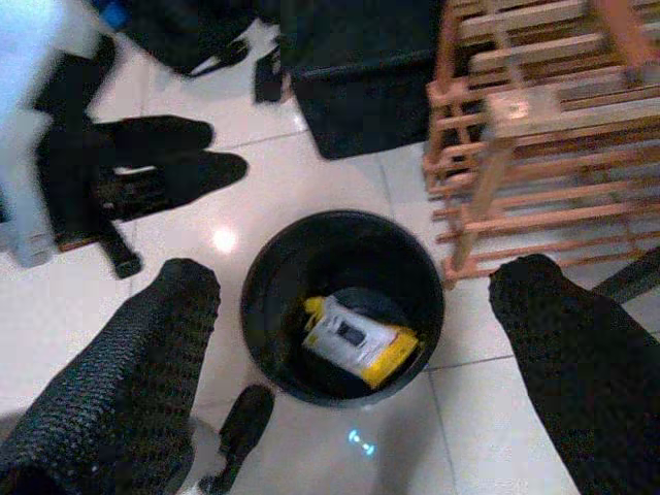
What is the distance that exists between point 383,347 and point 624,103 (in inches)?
16.66

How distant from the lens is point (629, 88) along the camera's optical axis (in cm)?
29.0

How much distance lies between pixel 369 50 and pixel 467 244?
1.041 ft

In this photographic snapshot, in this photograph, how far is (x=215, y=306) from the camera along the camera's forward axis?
0.325ft

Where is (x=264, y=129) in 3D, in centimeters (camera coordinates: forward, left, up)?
(86.7, 13.7, 23.4)

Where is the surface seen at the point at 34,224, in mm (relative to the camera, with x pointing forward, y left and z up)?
(151, 109, 6)

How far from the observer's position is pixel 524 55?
327 mm

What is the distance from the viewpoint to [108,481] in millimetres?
56

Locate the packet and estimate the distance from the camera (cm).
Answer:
[356,341], 62.8 cm

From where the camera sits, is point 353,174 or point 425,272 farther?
point 353,174

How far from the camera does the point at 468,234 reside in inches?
19.30

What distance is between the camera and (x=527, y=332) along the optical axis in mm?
87

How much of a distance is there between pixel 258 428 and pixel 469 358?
347mm

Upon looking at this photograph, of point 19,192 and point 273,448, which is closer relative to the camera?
point 19,192

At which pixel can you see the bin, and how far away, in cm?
(266, 310), 54.3 cm

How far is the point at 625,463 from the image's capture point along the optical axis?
61mm

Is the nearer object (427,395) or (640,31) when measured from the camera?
(640,31)

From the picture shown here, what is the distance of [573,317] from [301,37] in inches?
26.11

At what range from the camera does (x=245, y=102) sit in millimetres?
901
